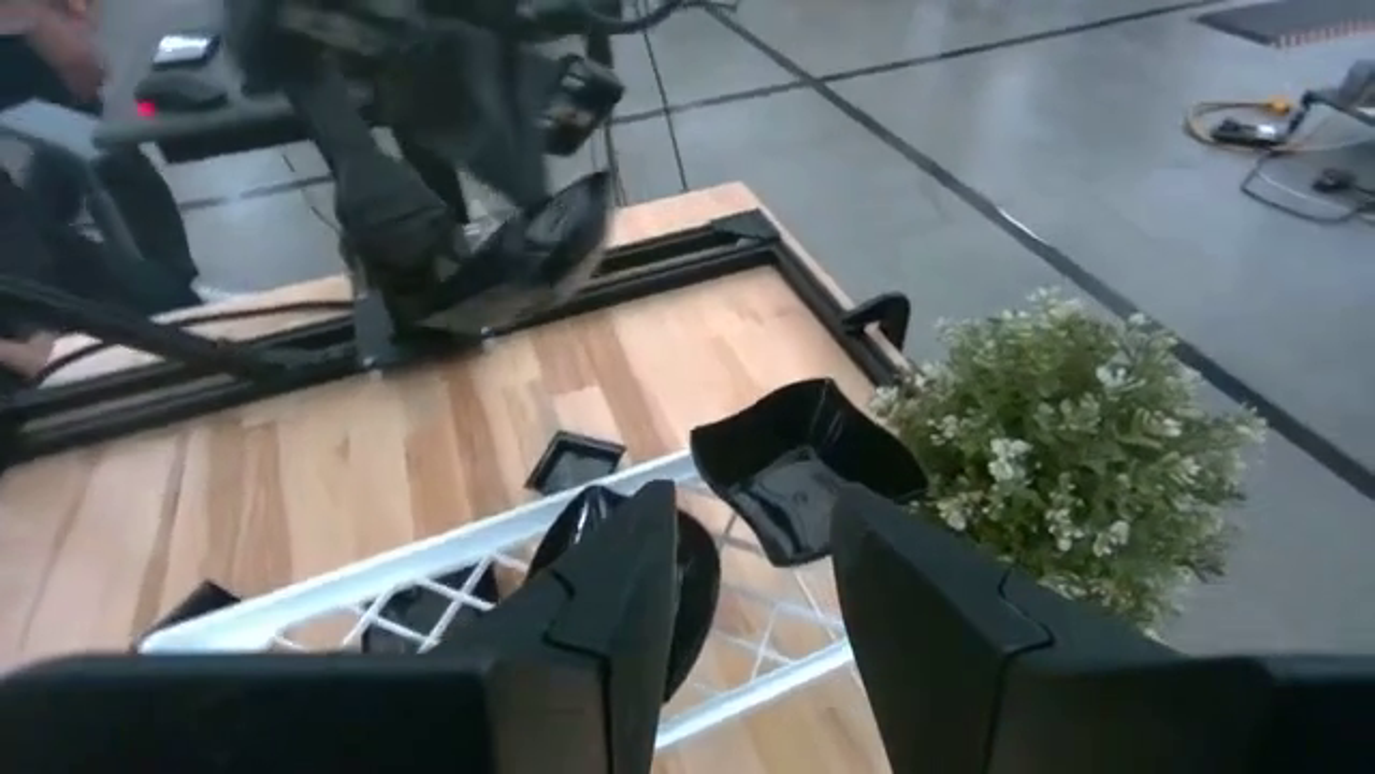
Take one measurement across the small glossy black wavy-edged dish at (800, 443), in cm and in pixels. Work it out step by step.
Real span ≈ 8.0 cm
Edges: (735, 509), (869, 420)
Span in the image = √((869 − 735)² + (509 − 420)²) = 161 px
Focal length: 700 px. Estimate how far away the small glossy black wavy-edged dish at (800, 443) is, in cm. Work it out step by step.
Depth = focal length × real span / span in the image = 700 × 8.0 / 161 = 34.8 cm
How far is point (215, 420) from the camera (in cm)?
60.7
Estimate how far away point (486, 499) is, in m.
0.544
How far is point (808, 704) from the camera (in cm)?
43.3
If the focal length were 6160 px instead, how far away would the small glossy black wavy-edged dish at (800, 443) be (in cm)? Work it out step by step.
Depth = focal length × real span / span in the image = 6160 × 8.0 / 161 = 306.1 cm
